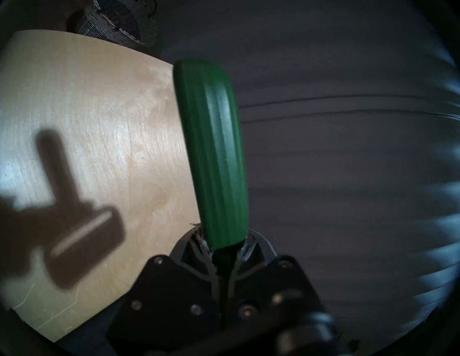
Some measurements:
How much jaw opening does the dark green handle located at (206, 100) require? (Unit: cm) 2.4 cm.
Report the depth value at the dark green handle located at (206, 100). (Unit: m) 0.068 m.
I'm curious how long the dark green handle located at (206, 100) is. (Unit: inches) 3.5 in.
